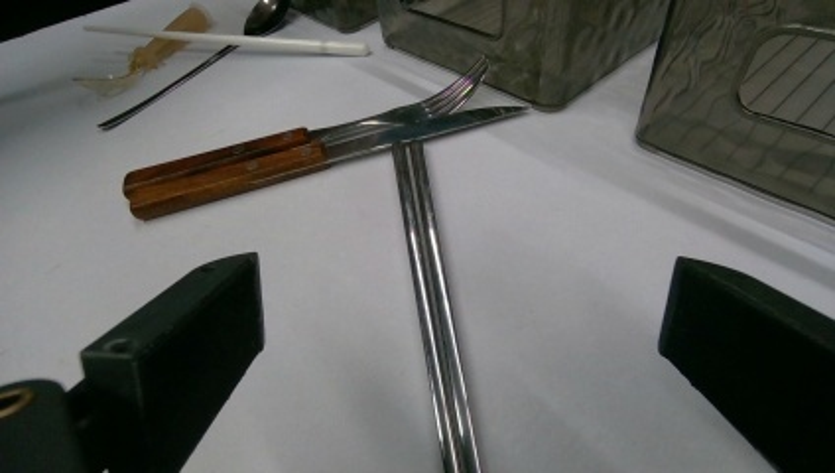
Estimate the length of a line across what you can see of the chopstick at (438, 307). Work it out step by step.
Actual size: about 1.1 cm
Edge pixels: (418, 311), (450, 306)
Apparent size = sqrt((450 - 418)^2 + (311 - 306)^2) = 32 px
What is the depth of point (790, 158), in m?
0.16
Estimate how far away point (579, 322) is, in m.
0.14
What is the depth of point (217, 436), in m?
0.13
